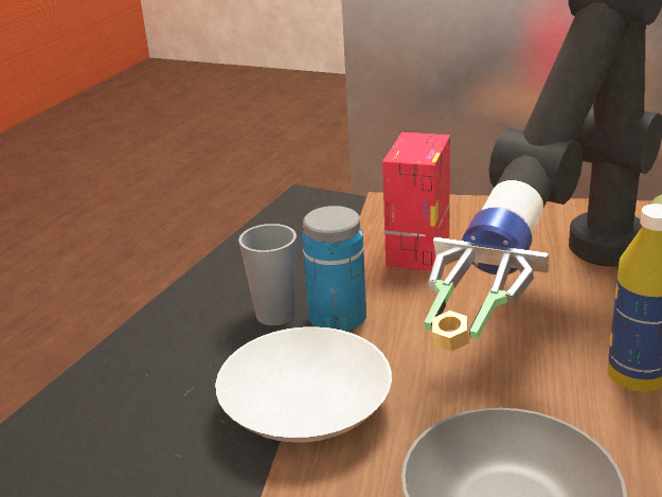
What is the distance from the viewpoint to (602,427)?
33.27 inches

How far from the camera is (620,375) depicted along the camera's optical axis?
0.89m

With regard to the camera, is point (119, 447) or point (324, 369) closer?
point (119, 447)

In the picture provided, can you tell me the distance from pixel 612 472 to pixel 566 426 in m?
0.06

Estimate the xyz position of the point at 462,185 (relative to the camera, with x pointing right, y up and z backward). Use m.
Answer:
(0.225, 0.107, -1.489)

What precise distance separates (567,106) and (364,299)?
310 mm

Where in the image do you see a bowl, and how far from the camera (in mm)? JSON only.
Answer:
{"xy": [303, 384], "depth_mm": 920}

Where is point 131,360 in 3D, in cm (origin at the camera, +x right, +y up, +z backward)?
(-22.7, -12.8, -98.4)

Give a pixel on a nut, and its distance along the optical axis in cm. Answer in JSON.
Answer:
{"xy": [450, 337], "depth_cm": 79.3}

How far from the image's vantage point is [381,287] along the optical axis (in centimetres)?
108.6

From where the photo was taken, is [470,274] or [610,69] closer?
[610,69]

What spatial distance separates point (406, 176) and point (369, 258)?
0.471 ft

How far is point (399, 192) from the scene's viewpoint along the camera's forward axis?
1.07 metres

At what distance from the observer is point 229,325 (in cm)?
103.5

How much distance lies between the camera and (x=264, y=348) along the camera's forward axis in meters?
0.94

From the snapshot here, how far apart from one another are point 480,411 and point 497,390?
0.09m

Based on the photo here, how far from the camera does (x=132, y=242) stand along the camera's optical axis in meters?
2.51

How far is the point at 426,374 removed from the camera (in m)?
0.93

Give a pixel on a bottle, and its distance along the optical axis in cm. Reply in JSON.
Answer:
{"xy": [646, 304], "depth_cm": 83.9}

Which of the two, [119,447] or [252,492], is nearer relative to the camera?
[252,492]
